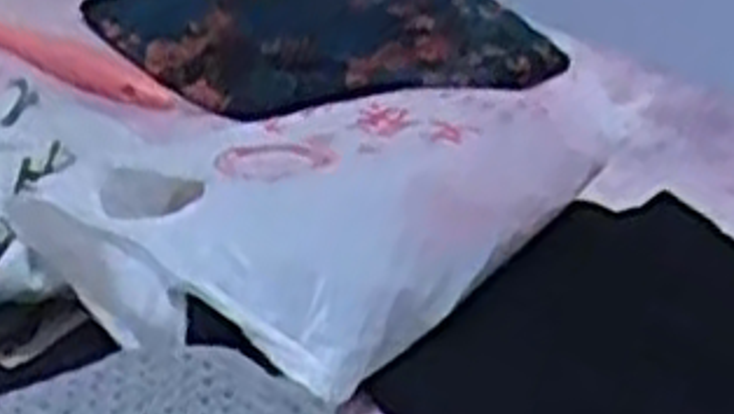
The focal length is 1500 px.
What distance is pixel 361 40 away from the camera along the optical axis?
127.6 centimetres

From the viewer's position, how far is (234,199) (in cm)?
82.2

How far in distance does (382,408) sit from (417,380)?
0.119 feet

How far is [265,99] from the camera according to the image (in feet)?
3.777

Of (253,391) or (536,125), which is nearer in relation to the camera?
(253,391)

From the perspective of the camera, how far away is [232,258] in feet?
2.517

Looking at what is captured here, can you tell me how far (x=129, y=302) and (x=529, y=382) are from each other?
221 millimetres

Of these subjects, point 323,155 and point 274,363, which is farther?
point 323,155

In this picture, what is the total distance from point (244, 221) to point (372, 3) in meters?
0.505

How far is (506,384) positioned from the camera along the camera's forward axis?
2.642 feet

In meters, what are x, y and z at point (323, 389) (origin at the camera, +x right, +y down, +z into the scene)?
(-0.022, 0.092, 0.757)

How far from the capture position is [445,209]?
0.874m

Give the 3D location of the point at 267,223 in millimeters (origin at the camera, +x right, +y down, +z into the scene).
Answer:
(-54, 9, 807)

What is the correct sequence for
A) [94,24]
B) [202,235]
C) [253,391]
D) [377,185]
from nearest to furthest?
1. [253,391]
2. [202,235]
3. [377,185]
4. [94,24]

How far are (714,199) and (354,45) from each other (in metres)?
0.349

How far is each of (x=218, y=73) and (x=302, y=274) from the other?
1.342ft

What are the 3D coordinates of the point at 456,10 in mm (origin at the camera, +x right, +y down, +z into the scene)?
(77, -168, 1290)

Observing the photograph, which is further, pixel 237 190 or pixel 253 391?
pixel 237 190

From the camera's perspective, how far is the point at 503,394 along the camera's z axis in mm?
805

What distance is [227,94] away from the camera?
3.815 feet

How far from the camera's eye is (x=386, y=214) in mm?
853

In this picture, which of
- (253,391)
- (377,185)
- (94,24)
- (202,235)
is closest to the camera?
(253,391)

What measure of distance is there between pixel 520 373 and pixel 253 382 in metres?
0.171
